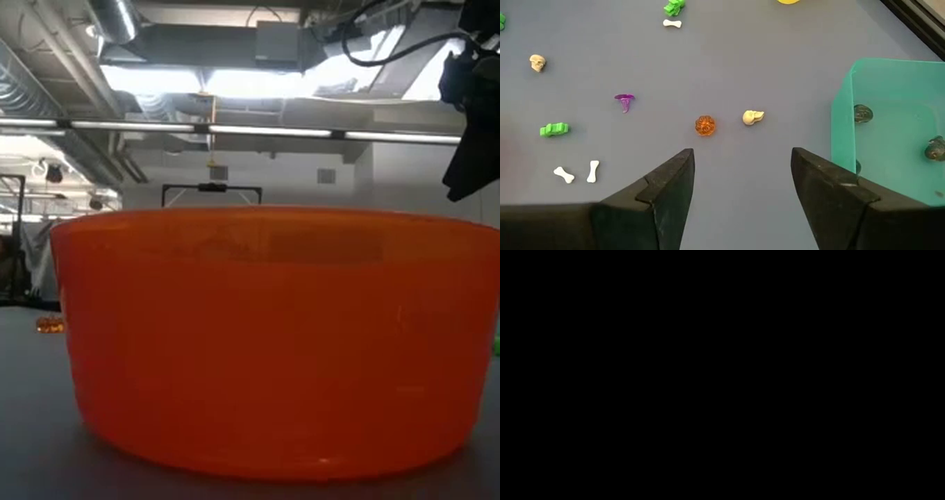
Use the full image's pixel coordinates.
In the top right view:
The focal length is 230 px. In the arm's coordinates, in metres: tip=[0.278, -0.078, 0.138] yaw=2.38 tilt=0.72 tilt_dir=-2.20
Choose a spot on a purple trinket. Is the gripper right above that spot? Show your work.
Purple trinket: pixel (624, 102)
Going straight down, the gripper lands at: (747, 186)
Offset right in the picture ~ -0.148 m
Offset up in the picture ~ 0.103 m
Picture right, in the arm's axes = (cos(yaw), sin(yaw)) = (cos(2.38), sin(2.38)) = (-0.724, 0.690)
Picture up, in the arm's axes = (-sin(yaw), cos(yaw)) = (-0.690, -0.724)
Move = offset right * picture right + offset up * picture up = -0.148 * (-0.724, 0.690) + 0.103 * (-0.690, -0.724) = (0.036, -0.177) m
Target = tip + move = (0.278, -0.078) + (0.036, -0.177) = (0.314, -0.255) m
Length of the move = sqrt(0.036**2 + (-0.177)**2) = 0.181 m
Lined up (within 0.02 m)? 0.181 >= 0.02, so no
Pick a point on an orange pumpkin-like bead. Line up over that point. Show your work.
Orange pumpkin-like bead: pixel (704, 125)
Going straight down, the gripper lands at: (747, 186)
Offset right in the picture ~ -0.044 m
Offset up in the picture ~ 0.067 m
Picture right, in the arm's axes = (cos(yaw), sin(yaw)) = (cos(2.38), sin(2.38)) = (-0.724, 0.690)
Picture up, in the arm's axes = (-sin(yaw), cos(yaw)) = (-0.690, -0.724)
Move = offset right * picture right + offset up * picture up = -0.044 * (-0.724, 0.690) + 0.067 * (-0.690, -0.724) = (-0.014, -0.079) m
Target = tip + move = (0.278, -0.078) + (-0.014, -0.079) = (0.264, -0.157) m
Length of the move = sqrt((-0.014)**2 + (-0.079)**2) = 0.080 m
Lined up before the move (within 0.02 m)? 0.080 >= 0.02, so no
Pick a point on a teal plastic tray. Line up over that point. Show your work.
Teal plastic tray: pixel (889, 125)
Going straight down, the gripper lands at: (747, 186)
Offset right in the picture ~ 0.159 m
Offset up in the picture ~ 0.063 m
Picture right, in the arm's axes = (cos(yaw), sin(yaw)) = (cos(2.38), sin(2.38)) = (-0.724, 0.690)
Picture up, in the arm's axes = (-sin(yaw), cos(yaw)) = (-0.690, -0.724)
Move = offset right * picture right + offset up * picture up = 0.159 * (-0.724, 0.690) + 0.063 * (-0.690, -0.724) = (-0.159, 0.064) m
Target = tip + move = (0.278, -0.078) + (-0.159, 0.064) = (0.119, -0.014) m
Length of the move = sqrt((-0.159)**2 + 0.064**2) = 0.171 m
Lined up before the move (within 0.02 m)? 0.171 >= 0.02, so no
